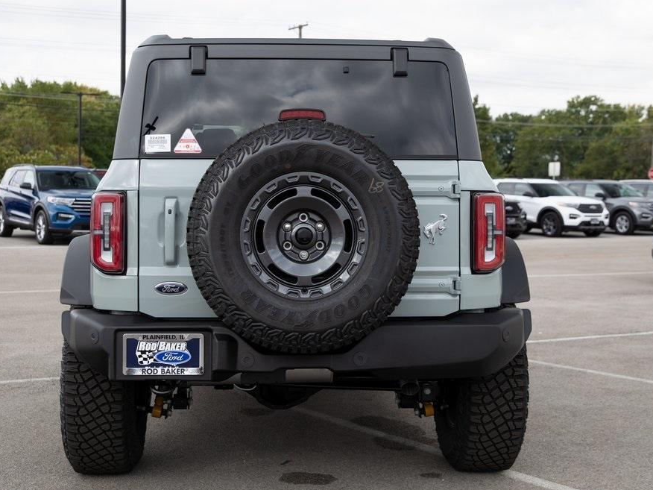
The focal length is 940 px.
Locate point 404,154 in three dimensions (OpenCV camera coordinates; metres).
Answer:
(0.35, -0.41, 4.27)

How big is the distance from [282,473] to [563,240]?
21.8 m

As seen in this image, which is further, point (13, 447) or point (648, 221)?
point (648, 221)

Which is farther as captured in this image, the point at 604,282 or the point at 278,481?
the point at 604,282

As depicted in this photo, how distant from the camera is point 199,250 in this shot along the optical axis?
149 inches

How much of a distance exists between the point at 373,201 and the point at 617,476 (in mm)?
1916

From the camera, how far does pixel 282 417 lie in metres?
5.72

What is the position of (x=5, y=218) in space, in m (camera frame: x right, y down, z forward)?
(-7.58, -0.63, 22.01)

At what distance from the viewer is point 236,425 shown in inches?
215

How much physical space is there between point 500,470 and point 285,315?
157 centimetres

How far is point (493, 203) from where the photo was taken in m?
4.27

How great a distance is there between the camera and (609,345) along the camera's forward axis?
8528 mm

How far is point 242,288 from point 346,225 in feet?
1.62

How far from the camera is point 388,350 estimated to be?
3987mm

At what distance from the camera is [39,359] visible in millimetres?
7335

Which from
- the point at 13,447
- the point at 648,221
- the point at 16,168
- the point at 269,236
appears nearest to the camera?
the point at 269,236

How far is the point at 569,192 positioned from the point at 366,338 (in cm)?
2519

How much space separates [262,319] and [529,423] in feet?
8.22

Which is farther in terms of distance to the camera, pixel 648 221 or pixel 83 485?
pixel 648 221

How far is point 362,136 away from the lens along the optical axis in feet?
12.8

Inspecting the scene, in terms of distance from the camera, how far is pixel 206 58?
432cm

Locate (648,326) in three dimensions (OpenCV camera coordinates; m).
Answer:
(3.33, 0.84, 9.78)

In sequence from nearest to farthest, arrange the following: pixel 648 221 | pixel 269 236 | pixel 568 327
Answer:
pixel 269 236 < pixel 568 327 < pixel 648 221
